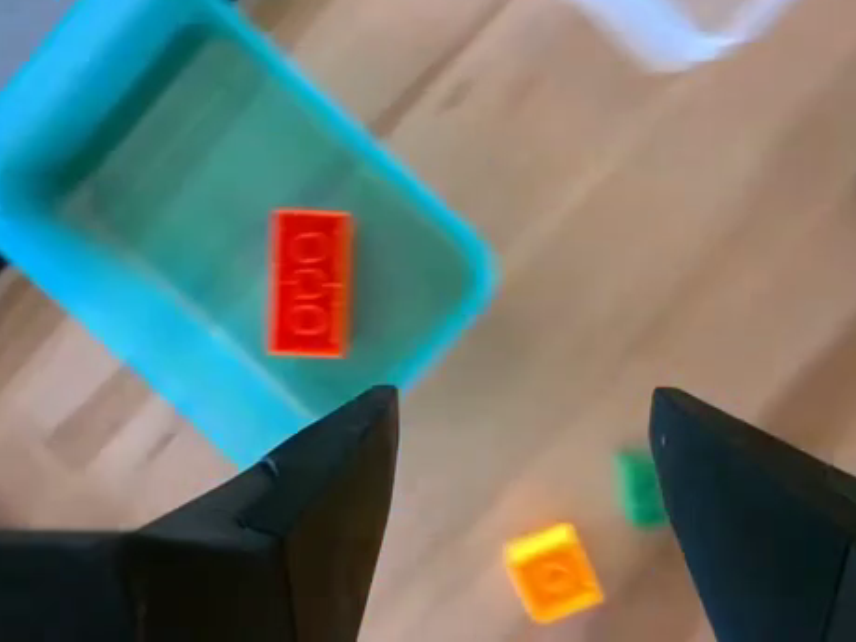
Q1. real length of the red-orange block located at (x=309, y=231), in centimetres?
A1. Around 6.4 centimetres, longest side.

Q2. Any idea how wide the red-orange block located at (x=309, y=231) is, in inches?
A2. Somewhere near 1.3 inches.

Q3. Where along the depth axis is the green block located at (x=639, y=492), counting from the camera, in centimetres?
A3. That's 29.0 centimetres.

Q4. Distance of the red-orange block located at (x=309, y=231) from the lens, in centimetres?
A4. Approximately 26.6 centimetres.

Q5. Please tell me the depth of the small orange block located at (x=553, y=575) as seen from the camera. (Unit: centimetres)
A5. That's 28.1 centimetres.

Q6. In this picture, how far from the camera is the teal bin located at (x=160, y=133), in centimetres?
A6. The depth is 28.4 centimetres.

